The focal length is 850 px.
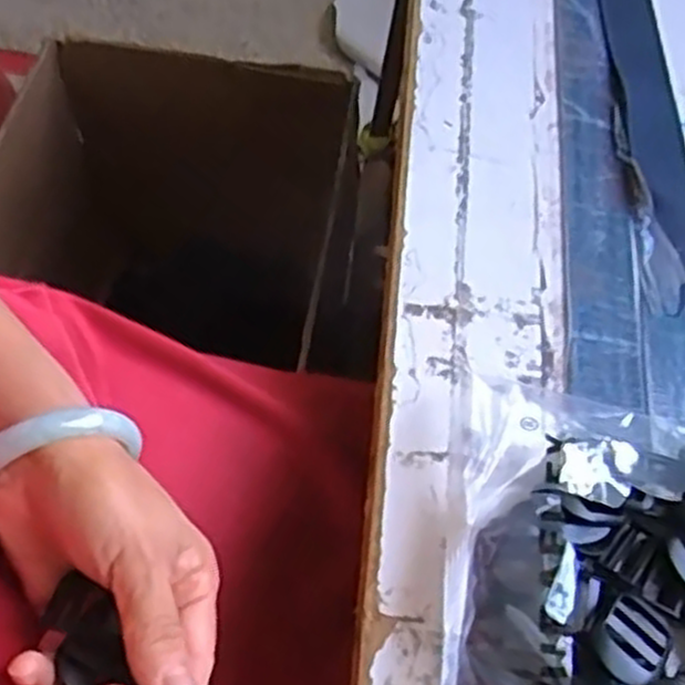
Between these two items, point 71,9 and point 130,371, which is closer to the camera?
point 130,371

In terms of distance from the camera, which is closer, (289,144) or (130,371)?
(130,371)

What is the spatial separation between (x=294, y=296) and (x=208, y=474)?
2.338ft

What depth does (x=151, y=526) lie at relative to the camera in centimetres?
32.2

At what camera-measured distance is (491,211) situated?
46.0cm

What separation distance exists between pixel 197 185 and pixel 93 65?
0.184 meters

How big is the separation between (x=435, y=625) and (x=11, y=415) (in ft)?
0.629

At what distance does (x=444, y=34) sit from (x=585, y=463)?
0.306m

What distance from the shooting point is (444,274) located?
434 millimetres

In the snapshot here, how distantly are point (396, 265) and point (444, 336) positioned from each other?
0.047 meters

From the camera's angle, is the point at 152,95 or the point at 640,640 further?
the point at 152,95

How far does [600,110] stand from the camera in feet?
1.634

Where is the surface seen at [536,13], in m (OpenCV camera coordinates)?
(0.126, -0.212, 0.547)

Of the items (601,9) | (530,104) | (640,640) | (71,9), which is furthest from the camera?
(71,9)

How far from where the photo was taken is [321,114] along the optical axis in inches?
37.39

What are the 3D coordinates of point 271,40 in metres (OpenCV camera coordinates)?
(-0.125, -0.539, 1.527)

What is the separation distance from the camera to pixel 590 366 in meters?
0.420

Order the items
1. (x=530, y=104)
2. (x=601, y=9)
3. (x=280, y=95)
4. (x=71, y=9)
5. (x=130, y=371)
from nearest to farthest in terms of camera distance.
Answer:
1. (x=130, y=371)
2. (x=530, y=104)
3. (x=601, y=9)
4. (x=280, y=95)
5. (x=71, y=9)

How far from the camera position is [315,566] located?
1.411 ft

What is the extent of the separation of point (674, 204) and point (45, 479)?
1.195ft

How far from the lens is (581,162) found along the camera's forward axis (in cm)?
48.4

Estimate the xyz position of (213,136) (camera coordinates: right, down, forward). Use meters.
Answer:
(-0.154, -0.246, 1.022)

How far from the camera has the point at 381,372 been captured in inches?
16.10
